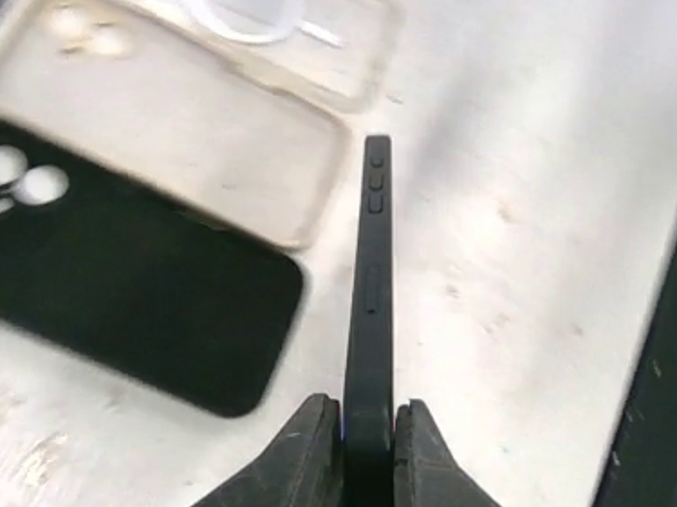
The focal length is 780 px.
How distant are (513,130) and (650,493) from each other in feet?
0.664

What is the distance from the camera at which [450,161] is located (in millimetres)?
404

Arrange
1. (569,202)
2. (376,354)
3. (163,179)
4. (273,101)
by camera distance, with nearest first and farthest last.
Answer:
1. (376,354)
2. (163,179)
3. (273,101)
4. (569,202)

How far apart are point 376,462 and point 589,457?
0.965 feet

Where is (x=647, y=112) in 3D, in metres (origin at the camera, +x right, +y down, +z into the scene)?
(0.185, -0.084, 0.462)

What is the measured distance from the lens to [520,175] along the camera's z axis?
1.361 feet

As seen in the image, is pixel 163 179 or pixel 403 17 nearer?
pixel 163 179

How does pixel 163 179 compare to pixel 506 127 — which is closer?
pixel 163 179

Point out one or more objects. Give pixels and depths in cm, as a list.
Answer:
- phone [369, 278]: 14.6 cm

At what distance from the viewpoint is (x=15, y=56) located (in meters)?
0.348

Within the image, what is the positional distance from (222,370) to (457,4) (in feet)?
0.817

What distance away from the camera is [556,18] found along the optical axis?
46.5 centimetres

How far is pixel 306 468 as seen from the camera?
10.2 cm

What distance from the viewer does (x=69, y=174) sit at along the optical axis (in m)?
0.337

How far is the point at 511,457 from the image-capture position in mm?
355

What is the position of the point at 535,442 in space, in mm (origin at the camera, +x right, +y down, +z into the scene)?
(94, 91, 362)

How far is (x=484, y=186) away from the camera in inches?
15.93

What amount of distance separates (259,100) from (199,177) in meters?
0.051
